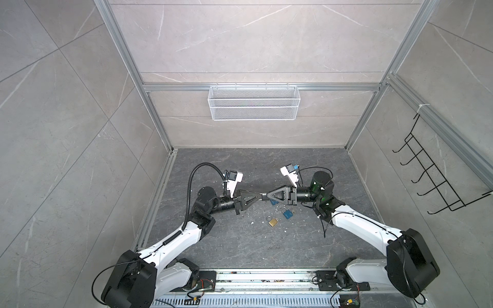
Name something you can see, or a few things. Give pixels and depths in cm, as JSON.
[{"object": "aluminium mounting rail", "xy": [231, 281], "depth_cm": 76.4}]
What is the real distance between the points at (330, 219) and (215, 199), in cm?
38.0
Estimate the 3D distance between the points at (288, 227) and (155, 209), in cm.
68.5
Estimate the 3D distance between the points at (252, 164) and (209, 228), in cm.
58.3
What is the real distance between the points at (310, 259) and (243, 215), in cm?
35.5
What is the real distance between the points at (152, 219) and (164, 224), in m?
0.087
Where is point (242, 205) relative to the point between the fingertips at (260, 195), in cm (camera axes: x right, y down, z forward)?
-6.4, 2.8, -2.9
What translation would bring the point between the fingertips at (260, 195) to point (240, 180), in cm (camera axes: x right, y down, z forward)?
-7.1, -6.0, -4.0
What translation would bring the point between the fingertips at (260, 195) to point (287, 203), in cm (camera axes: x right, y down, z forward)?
9.5, 2.2, -3.3
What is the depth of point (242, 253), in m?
0.820
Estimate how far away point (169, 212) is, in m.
0.958
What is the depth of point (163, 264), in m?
0.460
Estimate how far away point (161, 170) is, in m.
1.187
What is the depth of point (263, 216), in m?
0.932
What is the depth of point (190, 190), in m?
0.596
